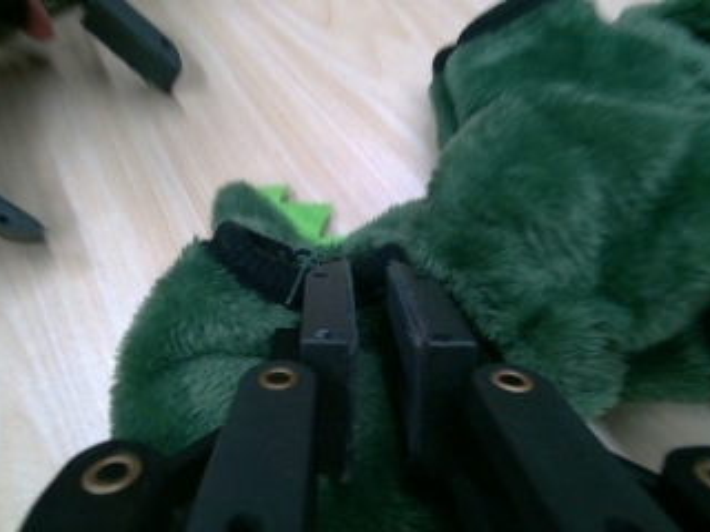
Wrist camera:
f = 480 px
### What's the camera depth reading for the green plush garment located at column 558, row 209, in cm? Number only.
11

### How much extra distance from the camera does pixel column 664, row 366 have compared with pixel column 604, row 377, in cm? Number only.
3

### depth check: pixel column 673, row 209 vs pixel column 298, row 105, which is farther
pixel column 298, row 105

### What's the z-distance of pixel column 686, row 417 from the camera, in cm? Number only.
13

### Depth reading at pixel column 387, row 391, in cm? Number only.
9

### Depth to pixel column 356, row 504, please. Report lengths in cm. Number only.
8

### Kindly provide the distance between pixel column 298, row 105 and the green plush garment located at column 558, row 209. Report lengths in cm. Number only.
12

